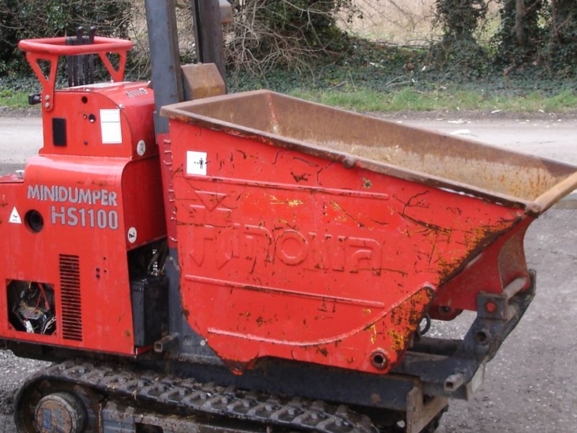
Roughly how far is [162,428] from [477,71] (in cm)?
1445

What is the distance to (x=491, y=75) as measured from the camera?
17.4m

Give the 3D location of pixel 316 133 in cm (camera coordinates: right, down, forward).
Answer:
(16, -46, 498)

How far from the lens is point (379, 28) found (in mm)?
18429

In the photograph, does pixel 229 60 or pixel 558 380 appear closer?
pixel 558 380

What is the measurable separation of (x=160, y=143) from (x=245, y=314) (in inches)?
35.2

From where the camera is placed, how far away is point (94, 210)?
4.21m

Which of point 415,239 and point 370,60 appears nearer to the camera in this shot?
point 415,239

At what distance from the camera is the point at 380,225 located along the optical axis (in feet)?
11.9

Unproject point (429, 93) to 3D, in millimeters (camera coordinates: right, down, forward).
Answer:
(2538, -2209, 16136)

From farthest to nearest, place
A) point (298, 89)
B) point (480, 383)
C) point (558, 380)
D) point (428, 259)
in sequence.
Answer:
point (298, 89), point (558, 380), point (480, 383), point (428, 259)

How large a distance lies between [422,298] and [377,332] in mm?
244

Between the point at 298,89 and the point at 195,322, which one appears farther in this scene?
the point at 298,89

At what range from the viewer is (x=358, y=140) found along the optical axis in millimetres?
4931

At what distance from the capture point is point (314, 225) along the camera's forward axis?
375 cm

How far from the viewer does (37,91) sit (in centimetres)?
1809

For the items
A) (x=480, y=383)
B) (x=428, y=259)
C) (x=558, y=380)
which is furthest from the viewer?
(x=558, y=380)

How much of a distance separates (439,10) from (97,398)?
1511cm

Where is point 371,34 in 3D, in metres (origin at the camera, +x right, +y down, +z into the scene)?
(1.73, -3.78, 18.59)

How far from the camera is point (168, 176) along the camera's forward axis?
13.8ft

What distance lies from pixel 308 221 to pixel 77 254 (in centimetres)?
123

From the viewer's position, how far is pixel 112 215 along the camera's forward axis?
4.18m

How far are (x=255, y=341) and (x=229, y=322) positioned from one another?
0.48 feet
